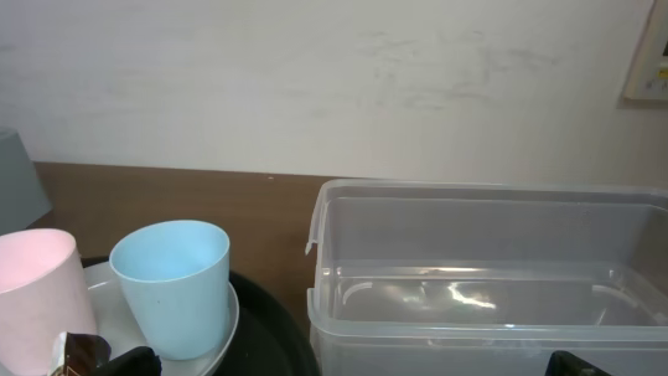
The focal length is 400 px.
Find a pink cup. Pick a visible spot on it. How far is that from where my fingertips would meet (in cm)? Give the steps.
Where the fingertips would meet: pixel (348, 370), depth ≈ 9.5 cm
Pink cup: pixel (24, 303), depth ≈ 24.0 cm
Forward = object depth − fingertip depth = 24.0 − 9.5 = 14.5 cm
Right of the fingertips ≈ -19.6 cm
Down from the fingertips ≈ 1.4 cm
Straight-line distance = √(forward² + right² + down²) = √(14.5² + (-19.6)² + 1.4²) = 24.4 cm
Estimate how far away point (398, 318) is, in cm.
35.3
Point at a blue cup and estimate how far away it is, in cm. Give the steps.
Position in the image: (170, 258)
Edges: (169, 221), (169, 359)
Apparent size = 359 − 221 = 138 px
Physical size ≈ 9.9 cm
Distance from the camera = focal length × physical size ÷ apparent size = 400 × 9.9 ÷ 138 = 28.7 cm
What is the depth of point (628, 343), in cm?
19.9
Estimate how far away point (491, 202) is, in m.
0.362
